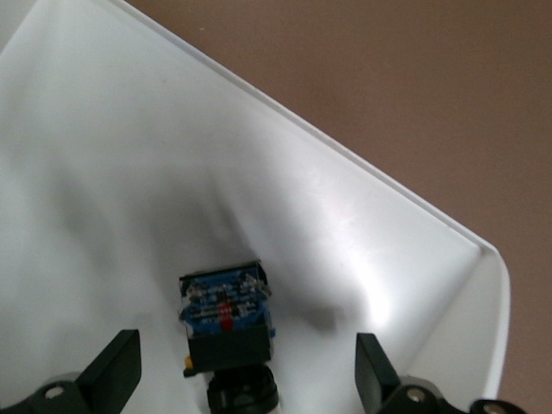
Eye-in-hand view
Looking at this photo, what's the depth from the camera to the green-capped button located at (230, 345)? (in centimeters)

Roughly 14.6 cm.

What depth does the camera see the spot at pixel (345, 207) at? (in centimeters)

The depth is 18.1 cm.

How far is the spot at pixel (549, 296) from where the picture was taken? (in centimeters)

Its depth is about 24.3 cm.

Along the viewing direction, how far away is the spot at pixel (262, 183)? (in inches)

7.1 in, roughly.

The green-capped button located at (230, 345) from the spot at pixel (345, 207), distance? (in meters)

0.084 m or so.

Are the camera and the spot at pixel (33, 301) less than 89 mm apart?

Nope.

